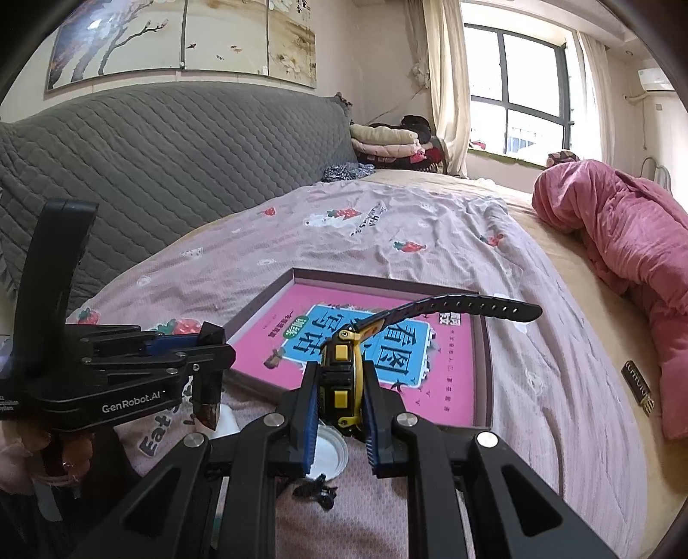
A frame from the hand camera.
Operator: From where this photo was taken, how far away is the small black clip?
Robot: About 167 mm.
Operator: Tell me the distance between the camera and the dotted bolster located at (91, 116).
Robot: I can't answer that: there isn't a dotted bolster in the photo.
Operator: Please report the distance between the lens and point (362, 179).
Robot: About 1370 mm.
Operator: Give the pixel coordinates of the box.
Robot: (484, 366)
